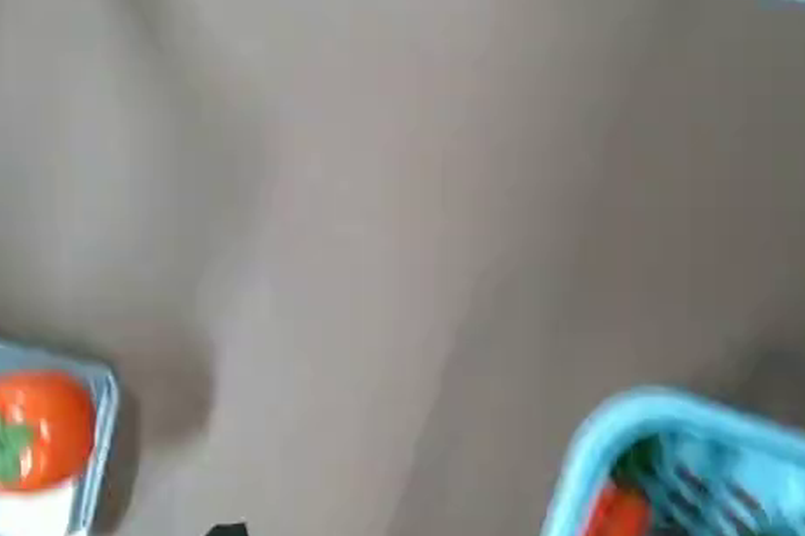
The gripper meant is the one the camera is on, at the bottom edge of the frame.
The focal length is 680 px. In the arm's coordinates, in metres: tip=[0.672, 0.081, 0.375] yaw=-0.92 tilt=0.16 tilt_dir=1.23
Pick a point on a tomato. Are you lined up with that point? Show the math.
Tomato: pixel (27, 422)
Spot straight below the gripper: (526, 376)
Error right in the picture ≈ -0.323 m
Error up in the picture ≈ -0.022 m
Picture right, in the arm's axes = (cos(yaw), sin(yaw)) = (cos(-0.92), sin(-0.92)) = (0.606, -0.796)
Picture up, in the arm's axes = (-sin(yaw), cos(yaw)) = (0.796, 0.606)
Move = error right × picture right + error up × picture up = -0.323 × (0.606, -0.796) + (-0.022) × (0.796, 0.606) = (-0.213, 0.244) m
Target = tip + move = (0.672, 0.081) + (-0.213, 0.244) = (0.459, 0.325) m
Length of the move = √((-0.213)² + 0.244²) = 0.324 m
Lined up (within 0.02 m)? 0.324 ≥ 0.02, so no
